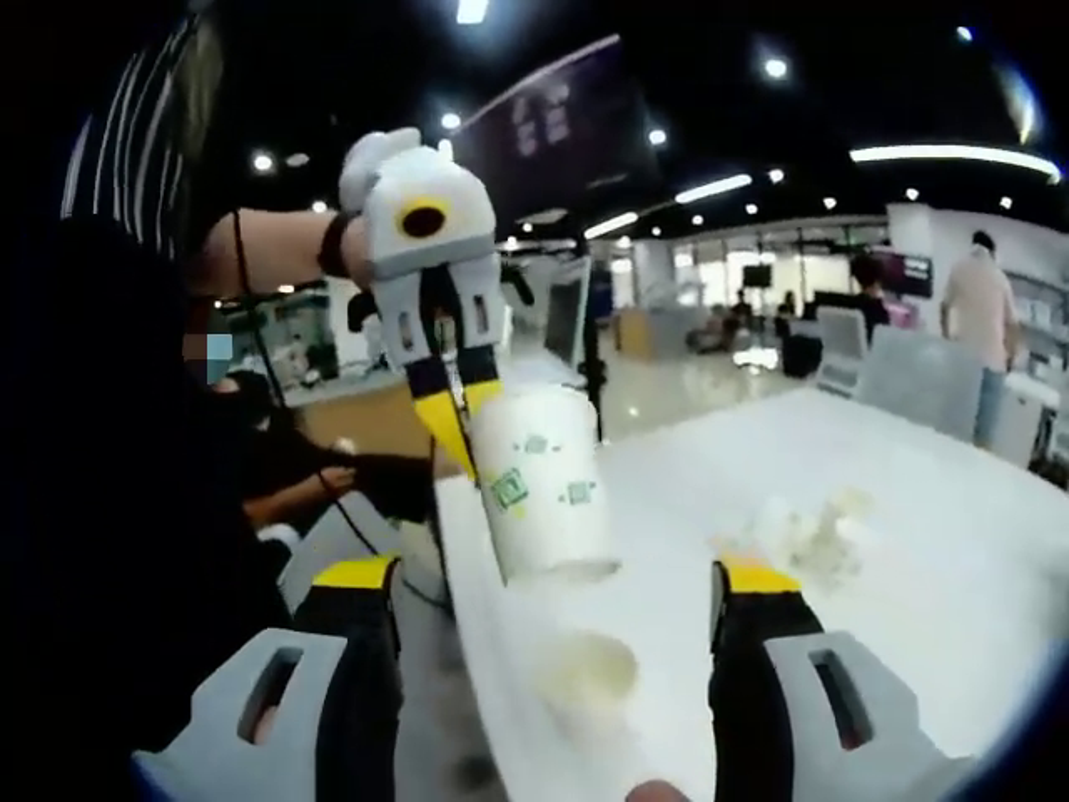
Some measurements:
Planning a pinch grasp on the paper cup at x=531, y=433: how wide is it?
Answer: Around 5.1 centimeters, I'd say.
Please report the distance between the lens and the paper cup at x=531, y=433.
Answer: Close to 15.2 centimeters.
